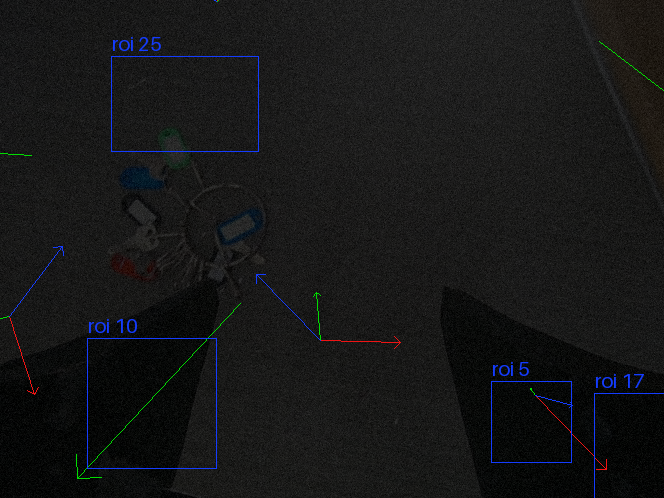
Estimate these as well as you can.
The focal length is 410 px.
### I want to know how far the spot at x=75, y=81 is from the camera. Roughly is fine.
43 cm

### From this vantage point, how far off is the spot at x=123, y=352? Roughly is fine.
9 cm

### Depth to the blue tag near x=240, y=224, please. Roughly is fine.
38 cm

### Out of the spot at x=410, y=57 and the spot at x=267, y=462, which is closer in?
the spot at x=267, y=462

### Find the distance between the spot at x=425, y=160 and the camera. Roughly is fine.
39 cm

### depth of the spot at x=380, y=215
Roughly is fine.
38 cm

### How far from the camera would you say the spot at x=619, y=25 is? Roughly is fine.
39 cm

